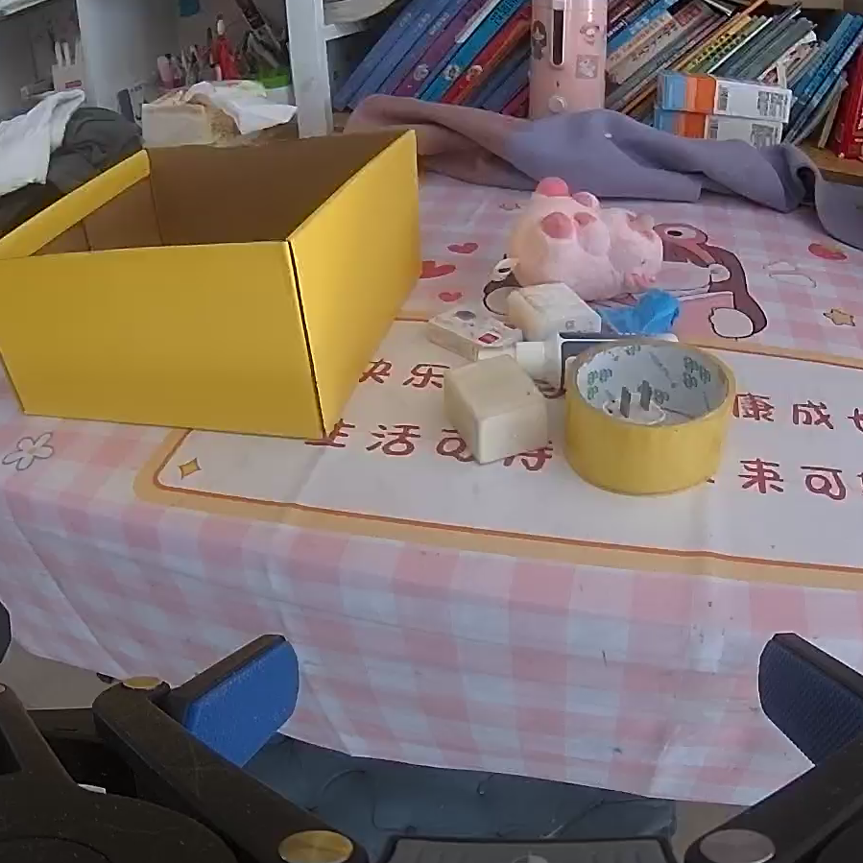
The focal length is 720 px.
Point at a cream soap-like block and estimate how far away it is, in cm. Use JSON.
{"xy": [495, 410], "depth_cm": 35.5}
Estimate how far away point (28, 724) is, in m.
0.068
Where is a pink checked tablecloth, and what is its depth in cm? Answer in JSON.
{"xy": [549, 648], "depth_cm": 31.4}
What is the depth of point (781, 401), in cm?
41.6
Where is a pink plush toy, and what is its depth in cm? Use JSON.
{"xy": [587, 240], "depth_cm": 46.0}
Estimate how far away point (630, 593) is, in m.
0.306
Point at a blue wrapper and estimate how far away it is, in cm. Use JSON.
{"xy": [642, 309], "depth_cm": 46.4}
